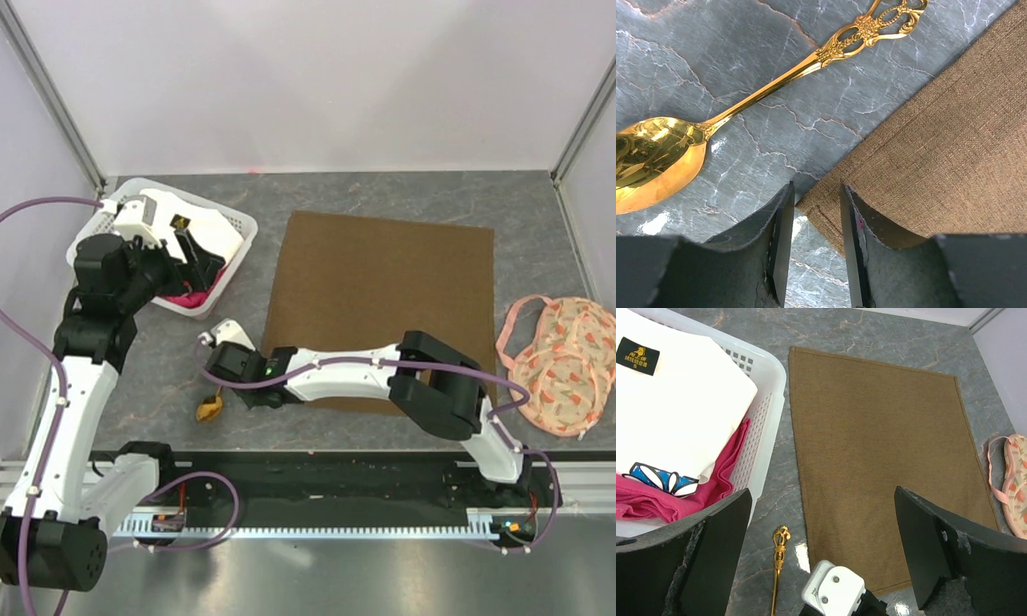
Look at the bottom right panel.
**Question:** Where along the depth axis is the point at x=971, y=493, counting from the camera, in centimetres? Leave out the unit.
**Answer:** 58.1

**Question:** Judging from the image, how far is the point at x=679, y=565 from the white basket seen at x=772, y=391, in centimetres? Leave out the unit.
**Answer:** 30.1

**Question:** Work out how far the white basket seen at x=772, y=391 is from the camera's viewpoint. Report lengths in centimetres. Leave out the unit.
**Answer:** 34.6

